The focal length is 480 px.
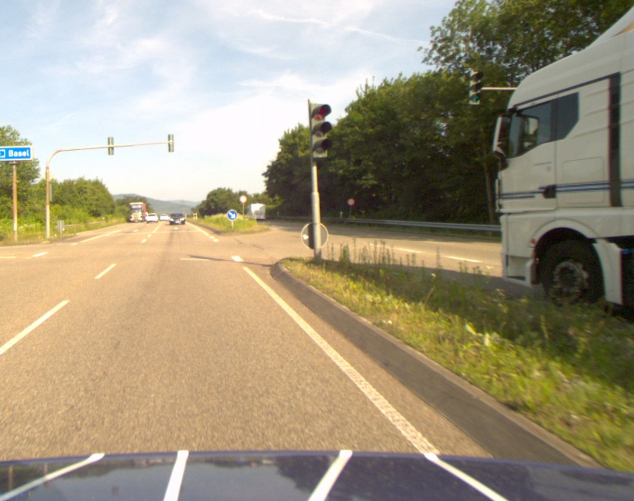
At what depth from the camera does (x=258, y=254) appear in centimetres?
1677

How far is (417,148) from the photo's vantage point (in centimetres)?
3986

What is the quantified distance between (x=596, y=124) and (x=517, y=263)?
2280 mm

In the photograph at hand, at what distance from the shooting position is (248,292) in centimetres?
927

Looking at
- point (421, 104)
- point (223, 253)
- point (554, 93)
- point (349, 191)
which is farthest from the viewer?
point (349, 191)

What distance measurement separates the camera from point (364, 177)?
49.3 m

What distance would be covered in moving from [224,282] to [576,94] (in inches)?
268

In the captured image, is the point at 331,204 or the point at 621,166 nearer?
the point at 621,166

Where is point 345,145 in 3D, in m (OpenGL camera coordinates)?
(2.03, 10.46, -49.54)

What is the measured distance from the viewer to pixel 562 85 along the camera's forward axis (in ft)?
24.8

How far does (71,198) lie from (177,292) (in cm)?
7010

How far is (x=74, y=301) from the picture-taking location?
8204 mm

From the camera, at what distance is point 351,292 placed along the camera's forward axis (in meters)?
8.24

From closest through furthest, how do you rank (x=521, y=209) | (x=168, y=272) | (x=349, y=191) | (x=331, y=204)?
1. (x=521, y=209)
2. (x=168, y=272)
3. (x=349, y=191)
4. (x=331, y=204)

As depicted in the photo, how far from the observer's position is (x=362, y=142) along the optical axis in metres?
40.3

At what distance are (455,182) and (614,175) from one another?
30.9 meters

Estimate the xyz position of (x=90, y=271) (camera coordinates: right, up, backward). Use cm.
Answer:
(-642, -66, -1251)

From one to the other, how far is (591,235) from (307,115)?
554 centimetres

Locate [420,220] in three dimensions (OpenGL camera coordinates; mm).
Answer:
(7178, 2454, -41640)

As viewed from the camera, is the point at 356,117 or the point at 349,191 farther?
the point at 349,191

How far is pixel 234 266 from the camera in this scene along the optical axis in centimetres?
1332

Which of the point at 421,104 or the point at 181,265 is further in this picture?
the point at 421,104

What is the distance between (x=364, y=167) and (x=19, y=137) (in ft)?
112
